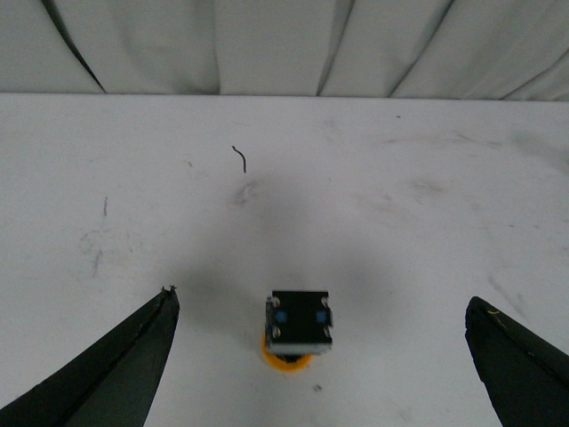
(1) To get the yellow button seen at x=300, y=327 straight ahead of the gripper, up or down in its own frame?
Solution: Down.
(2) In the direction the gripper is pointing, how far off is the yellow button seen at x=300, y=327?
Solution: 56 millimeters.
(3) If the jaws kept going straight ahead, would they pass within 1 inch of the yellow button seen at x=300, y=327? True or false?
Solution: False.
